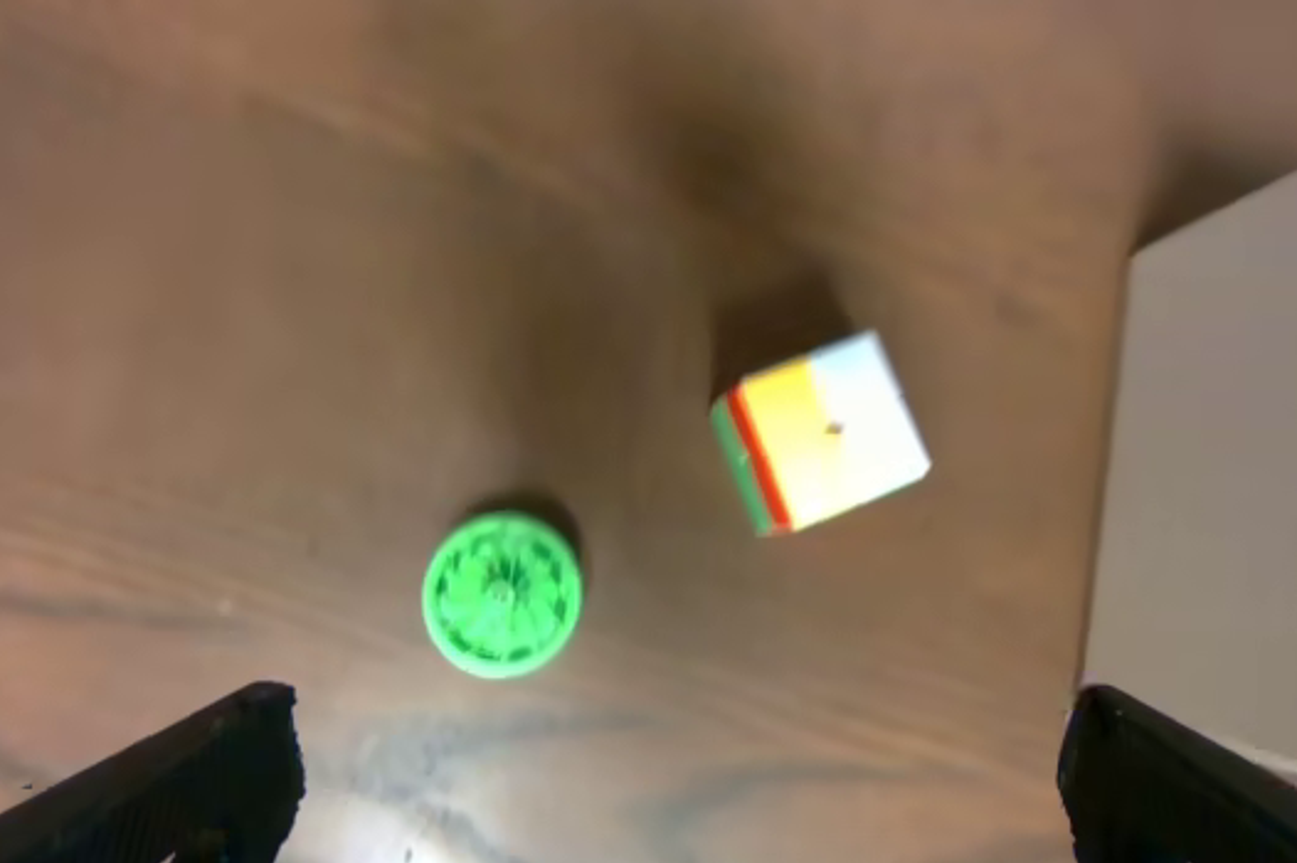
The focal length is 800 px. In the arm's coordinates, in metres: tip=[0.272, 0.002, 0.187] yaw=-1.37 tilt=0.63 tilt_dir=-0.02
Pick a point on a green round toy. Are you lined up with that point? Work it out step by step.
Green round toy: pixel (501, 588)
Going straight down, the gripper lands at: (578, 625)
Gap right in the picture ≈ -0.027 m
Gap up in the picture ≈ 0.014 m
Picture right, in the arm's axes = (cos(yaw), sin(yaw)) = (cos(-1.37), sin(-1.37)) = (0.199, -0.980)
Picture up, in the arm's axes = (-sin(yaw), cos(yaw)) = (0.980, 0.199)
Move = gap right · picture right + gap up · picture up = -0.027 · (0.199, -0.980) + 0.014 · (0.980, 0.199) = (0.008, 0.029) m
Goal = tip + move = (0.272, 0.002) + (0.008, 0.029) = (0.280, 0.031) m
Length of the move = √(0.008² + 0.029²) = 0.030 m
Lined up (within 0.02 m)? 0.030 ≥ 0.02, so no
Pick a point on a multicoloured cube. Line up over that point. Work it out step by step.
Multicoloured cube: pixel (814, 427)
Going straight down, the gripper lands at: (578, 625)
Gap right in the picture ≈ 0.069 m
Gap up in the picture ≈ 0.064 m
Picture right, in the arm's axes = (cos(yaw), sin(yaw)) = (cos(-1.37), sin(-1.37)) = (0.199, -0.980)
Picture up, in the arm's axes = (-sin(yaw), cos(yaw)) = (0.980, 0.199)
Move = gap right · picture right + gap up · picture up = 0.069 · (0.199, -0.980) + 0.064 · (0.980, 0.199) = (0.076, -0.055) m
Goal = tip + move = (0.272, 0.002) + (0.076, -0.055) = (0.348, -0.053) m
Length of the move = √(0.076² + (-0.055)²) = 0.094 m
Lined up before moving (within 0.02 m)? 0.094 ≥ 0.02, so no
